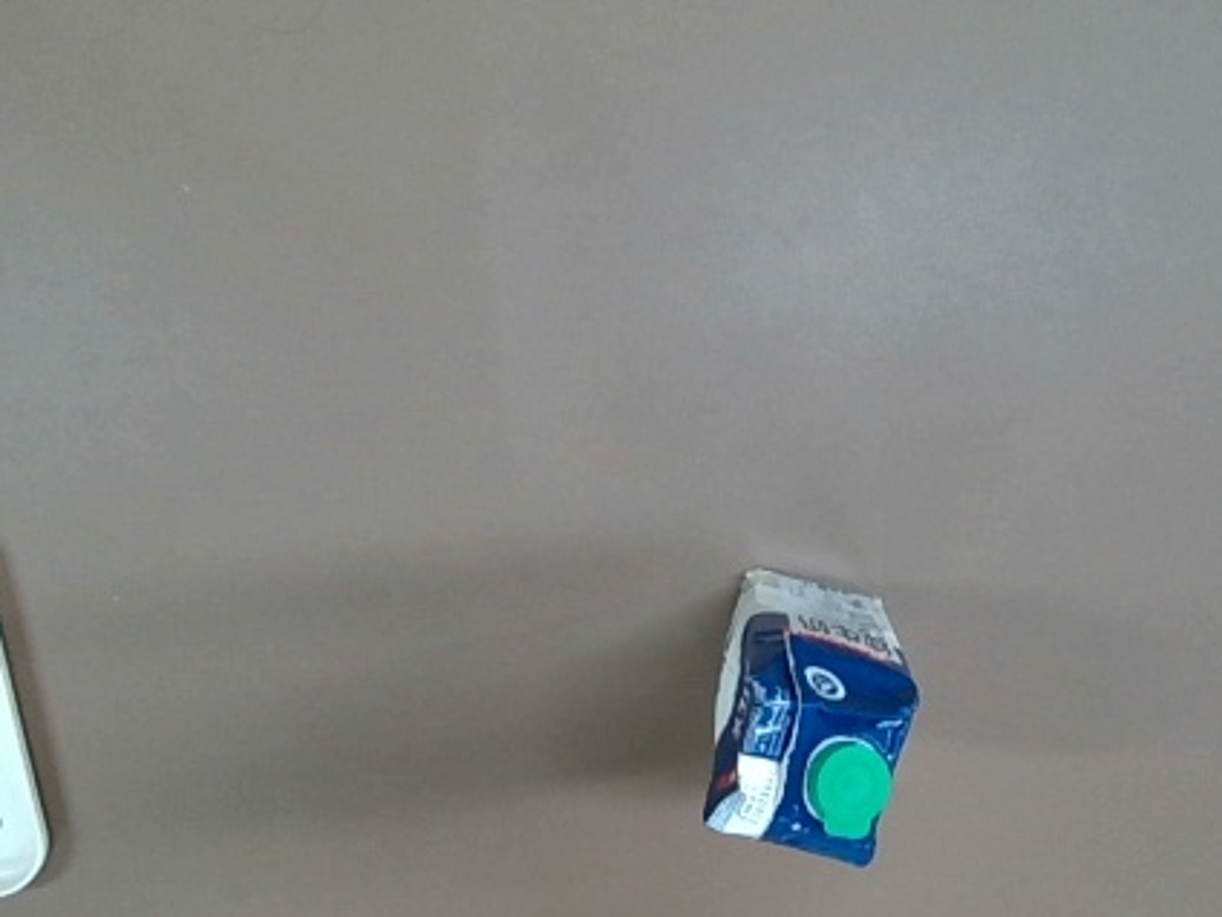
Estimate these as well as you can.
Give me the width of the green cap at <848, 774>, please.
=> 3.3 cm
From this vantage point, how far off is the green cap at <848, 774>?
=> 41.6 cm
